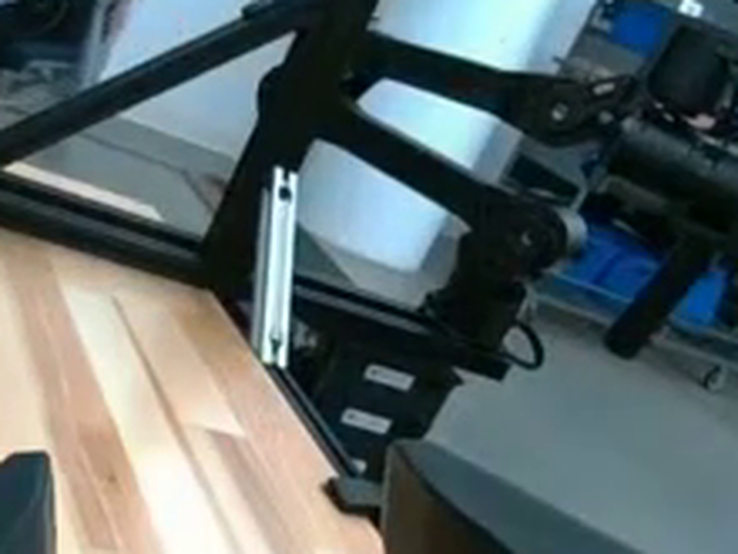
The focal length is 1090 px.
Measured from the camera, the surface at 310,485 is 59.4 centimetres away.
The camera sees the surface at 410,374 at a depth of 94.6 centimetres.
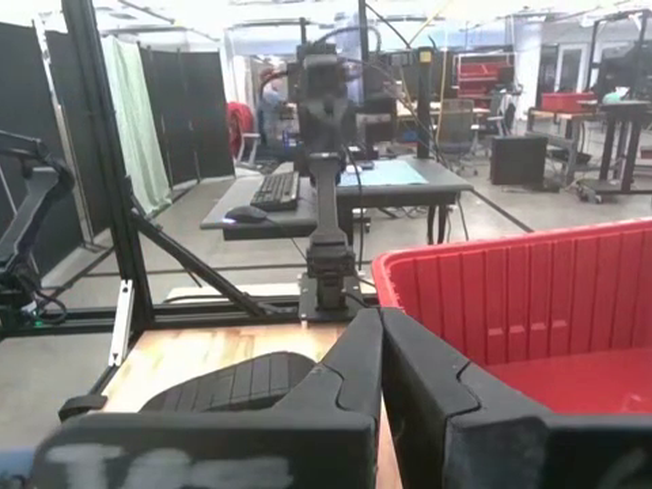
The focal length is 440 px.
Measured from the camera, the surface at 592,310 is 63.2 centimetres away.
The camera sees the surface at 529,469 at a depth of 3.9 centimetres.
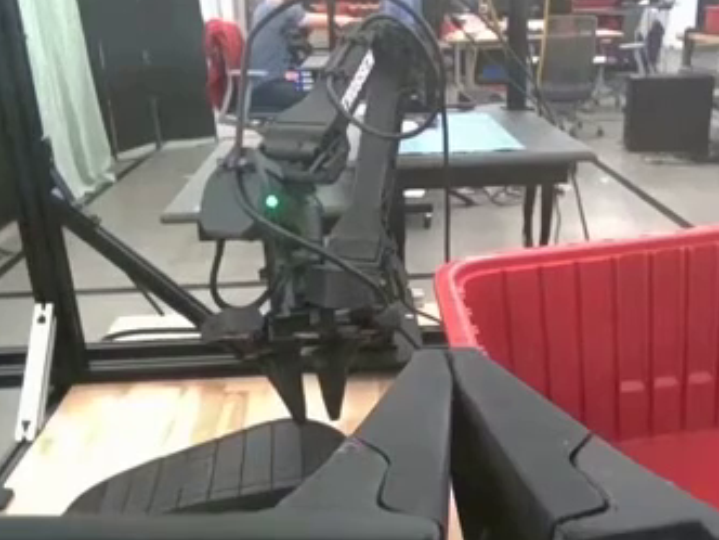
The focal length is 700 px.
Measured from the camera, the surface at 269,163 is 60.5 centimetres away.
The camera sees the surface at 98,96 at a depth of 499.8 centimetres.
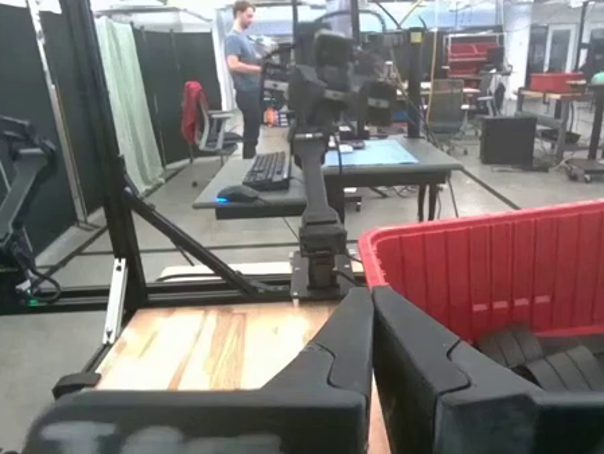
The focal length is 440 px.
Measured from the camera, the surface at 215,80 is 509.9 centimetres away.
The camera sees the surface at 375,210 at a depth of 357.0 centimetres.
